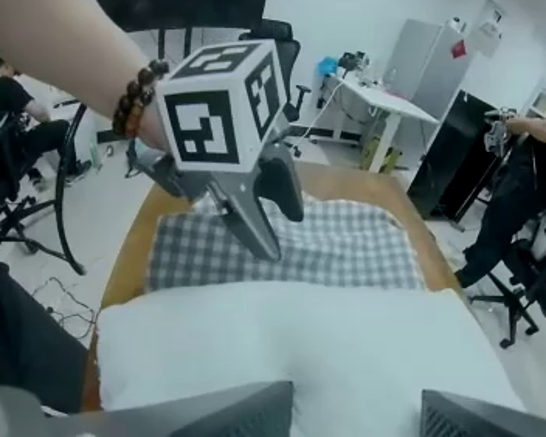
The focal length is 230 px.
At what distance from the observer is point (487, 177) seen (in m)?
1.317

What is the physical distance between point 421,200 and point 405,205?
1.420 meters

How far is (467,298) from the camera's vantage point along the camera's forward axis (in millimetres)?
1028

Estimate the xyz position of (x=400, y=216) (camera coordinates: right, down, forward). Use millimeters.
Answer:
(283, -14, 488)

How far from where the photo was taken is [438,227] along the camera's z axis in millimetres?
1587

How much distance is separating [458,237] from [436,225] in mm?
215

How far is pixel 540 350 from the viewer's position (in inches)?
28.18

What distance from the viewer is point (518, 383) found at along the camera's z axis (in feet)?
2.007

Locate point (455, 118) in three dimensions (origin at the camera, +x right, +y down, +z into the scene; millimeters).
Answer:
(1145, -753, 1278)

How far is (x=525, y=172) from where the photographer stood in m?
0.660

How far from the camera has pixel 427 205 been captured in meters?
1.592

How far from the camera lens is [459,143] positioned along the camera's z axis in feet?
4.123

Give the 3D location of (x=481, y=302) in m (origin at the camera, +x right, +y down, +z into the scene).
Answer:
(1.288, 0.502, 1.043)

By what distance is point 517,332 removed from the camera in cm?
85.0
